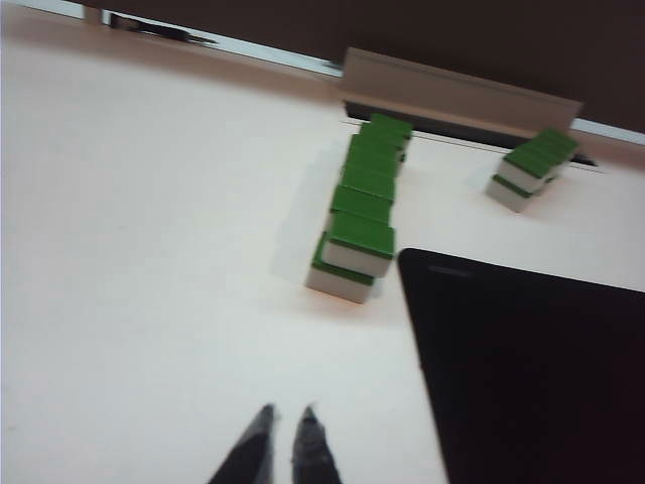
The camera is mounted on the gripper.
Quick one: depth of the surface at (x=391, y=269)? That's 13.7in.
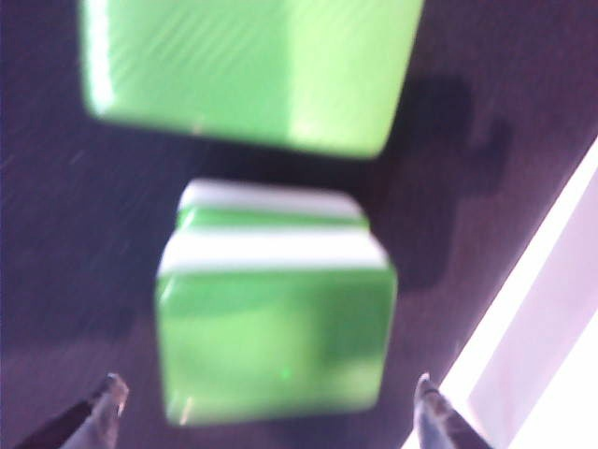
Quick one: depth of the surface at (x=510, y=55)? That's 4.4in.
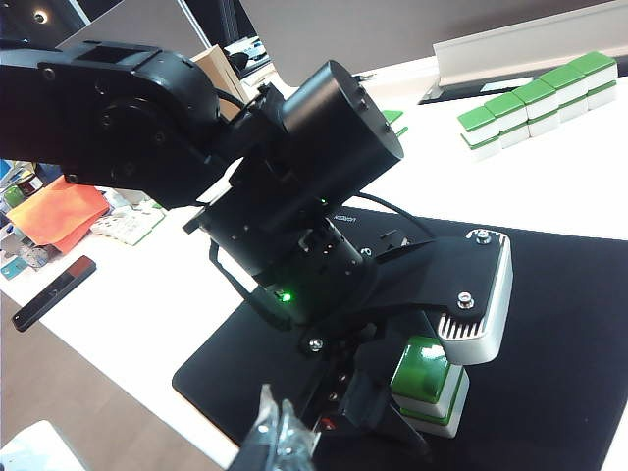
Quick one: depth of the surface at (x=477, y=243)? That's 8.8in.
